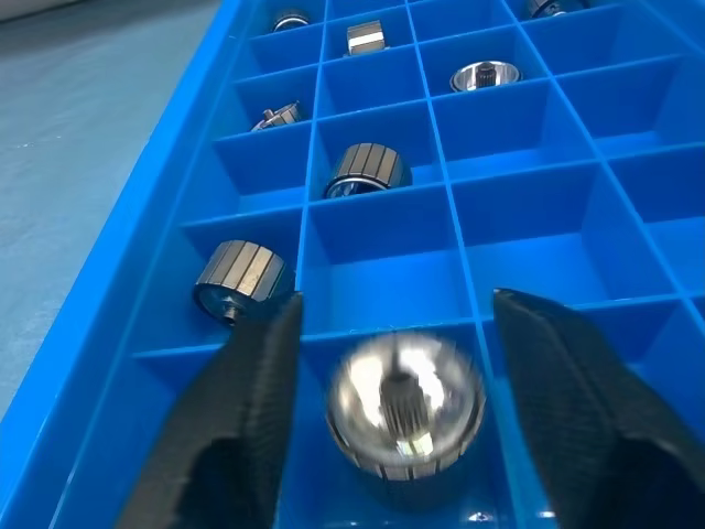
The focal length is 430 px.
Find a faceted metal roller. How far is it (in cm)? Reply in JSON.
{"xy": [246, 278], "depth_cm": 15.0}
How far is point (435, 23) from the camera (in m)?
0.258
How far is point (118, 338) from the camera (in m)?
0.121
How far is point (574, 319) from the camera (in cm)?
7.7
